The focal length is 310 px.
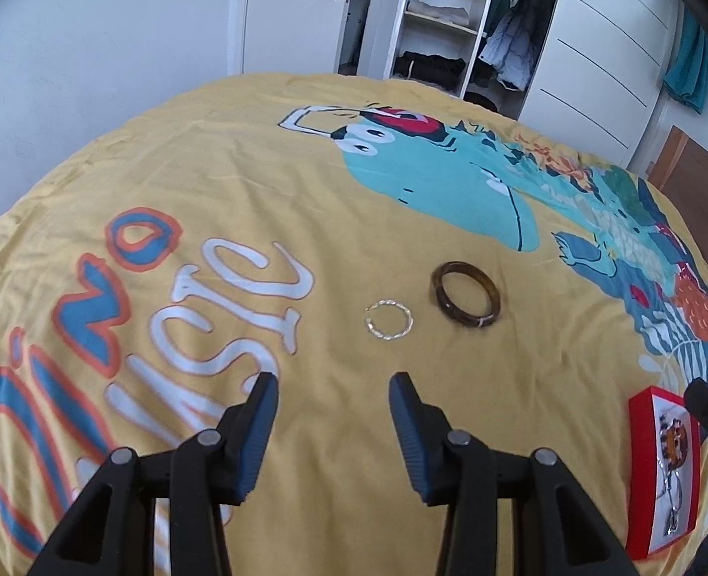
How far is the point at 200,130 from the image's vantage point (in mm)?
435

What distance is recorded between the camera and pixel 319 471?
165 mm

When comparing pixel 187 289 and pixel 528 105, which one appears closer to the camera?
pixel 187 289

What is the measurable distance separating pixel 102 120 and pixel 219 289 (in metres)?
1.46

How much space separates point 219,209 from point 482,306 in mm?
289

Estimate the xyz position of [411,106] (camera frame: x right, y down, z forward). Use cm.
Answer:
(16.0, -48.4, 70.3)

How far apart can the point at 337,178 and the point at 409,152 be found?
0.593 ft

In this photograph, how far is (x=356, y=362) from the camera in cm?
22.5

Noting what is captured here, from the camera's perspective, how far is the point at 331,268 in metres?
0.28

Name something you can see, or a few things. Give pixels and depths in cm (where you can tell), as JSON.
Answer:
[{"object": "dark brown bangle", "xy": [465, 301]}, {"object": "thin silvery ring bracelet", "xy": [387, 318]}, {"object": "bedspread", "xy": [319, 204], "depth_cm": 33.4}, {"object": "box", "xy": [638, 472]}]

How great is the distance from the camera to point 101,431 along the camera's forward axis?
0.13 m

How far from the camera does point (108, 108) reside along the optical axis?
2.902 ft

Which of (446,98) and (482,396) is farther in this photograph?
(446,98)

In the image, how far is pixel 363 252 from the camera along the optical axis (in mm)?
300

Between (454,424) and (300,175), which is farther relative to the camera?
(300,175)

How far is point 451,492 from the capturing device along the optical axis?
6.3 cm

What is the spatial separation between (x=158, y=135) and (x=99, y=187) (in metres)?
0.18

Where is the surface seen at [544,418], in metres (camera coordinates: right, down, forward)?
(0.172, 0.113, 0.216)
